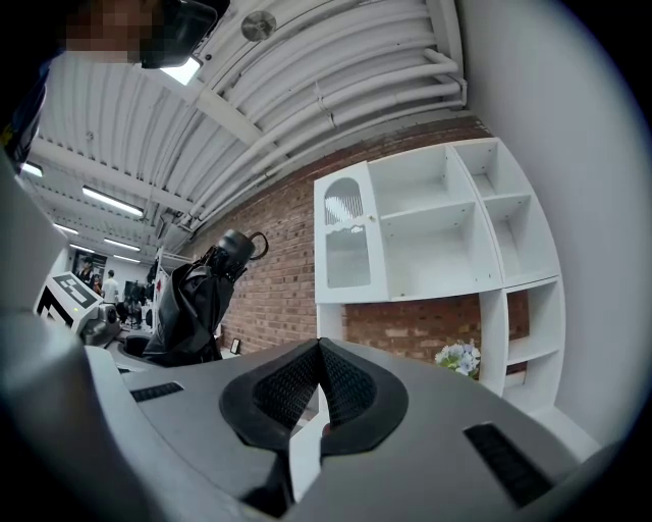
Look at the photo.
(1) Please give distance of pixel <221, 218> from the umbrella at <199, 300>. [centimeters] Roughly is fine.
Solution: 257 centimeters
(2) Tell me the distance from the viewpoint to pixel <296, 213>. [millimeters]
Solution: 1268 millimeters
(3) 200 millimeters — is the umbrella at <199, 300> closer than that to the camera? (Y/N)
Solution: Y
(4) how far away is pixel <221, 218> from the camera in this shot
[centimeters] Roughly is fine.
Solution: 211 centimeters
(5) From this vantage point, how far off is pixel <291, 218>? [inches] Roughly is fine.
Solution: 51 inches
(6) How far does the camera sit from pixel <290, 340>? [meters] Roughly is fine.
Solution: 1.03 meters
